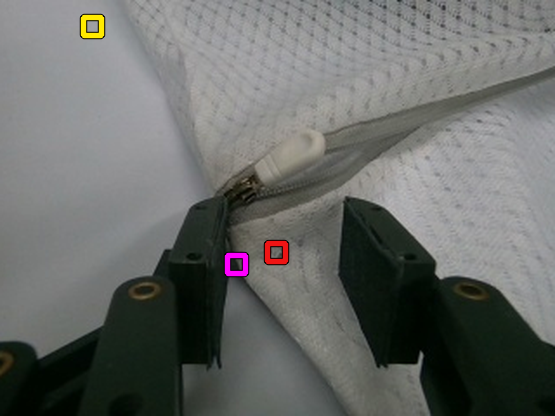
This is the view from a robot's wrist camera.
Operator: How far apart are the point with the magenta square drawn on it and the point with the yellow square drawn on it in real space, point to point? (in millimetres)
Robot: I'd say 138 mm.
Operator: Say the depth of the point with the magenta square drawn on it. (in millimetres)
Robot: It's roughly 95 mm from the lens.
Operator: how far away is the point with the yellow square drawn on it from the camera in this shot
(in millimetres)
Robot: I'd say 162 mm.
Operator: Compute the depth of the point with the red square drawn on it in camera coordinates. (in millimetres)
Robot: Its depth is about 93 mm.
